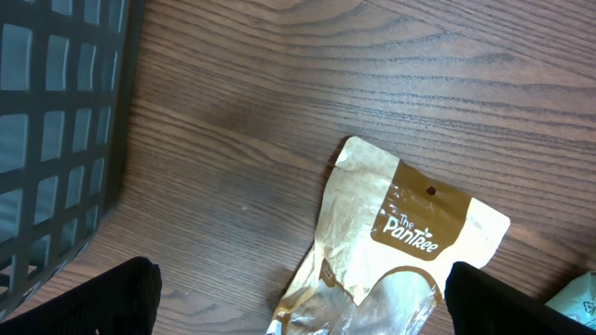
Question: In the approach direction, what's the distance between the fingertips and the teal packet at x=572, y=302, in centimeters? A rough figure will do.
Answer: 10 cm

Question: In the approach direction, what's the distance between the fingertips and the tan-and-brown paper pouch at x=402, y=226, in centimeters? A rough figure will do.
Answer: 11 cm

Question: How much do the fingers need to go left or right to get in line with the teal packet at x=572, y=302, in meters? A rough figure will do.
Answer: 0.22 m to the right

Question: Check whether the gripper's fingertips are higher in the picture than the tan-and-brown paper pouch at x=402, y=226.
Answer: no

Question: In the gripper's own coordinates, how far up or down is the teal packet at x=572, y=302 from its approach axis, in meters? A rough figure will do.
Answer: 0.13 m down

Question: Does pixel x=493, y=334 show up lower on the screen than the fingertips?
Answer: yes

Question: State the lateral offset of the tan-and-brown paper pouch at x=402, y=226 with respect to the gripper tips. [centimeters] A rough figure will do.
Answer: 8 cm to the right

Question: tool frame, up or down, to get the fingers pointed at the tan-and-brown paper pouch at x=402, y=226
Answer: down

